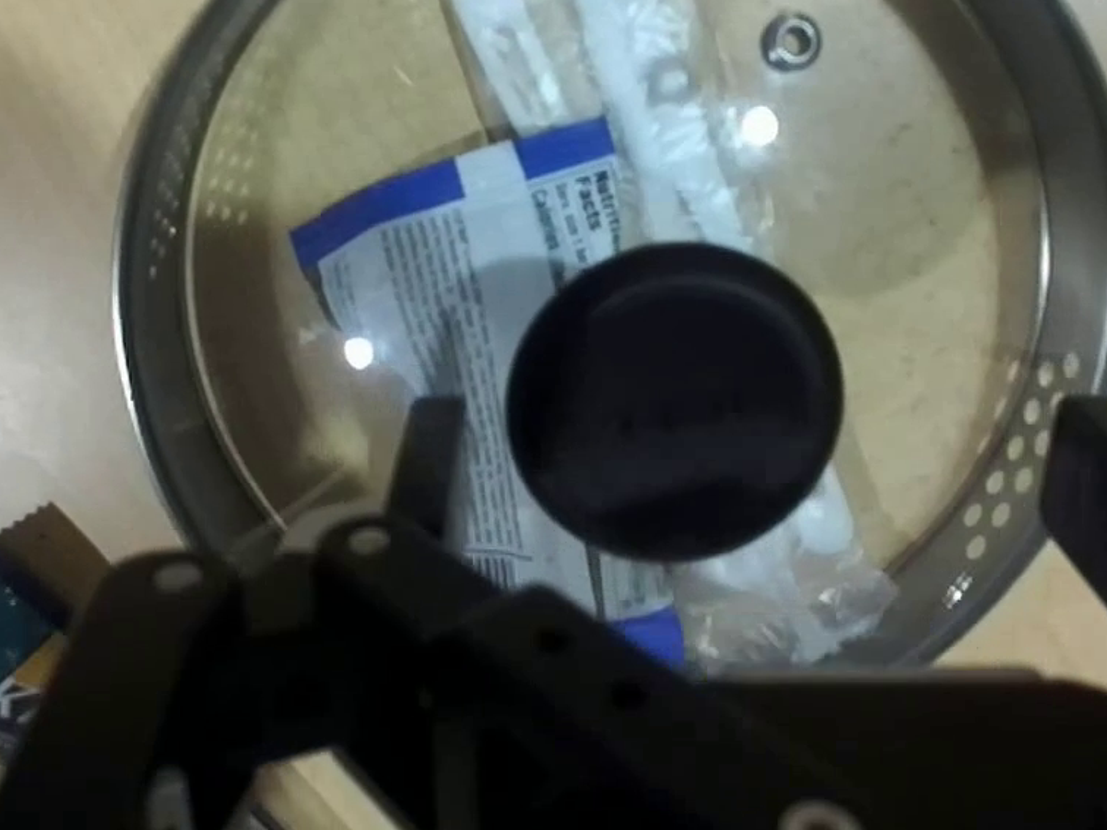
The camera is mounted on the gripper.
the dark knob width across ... 54 millimetres
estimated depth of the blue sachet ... 224 millimetres
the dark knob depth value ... 169 millimetres
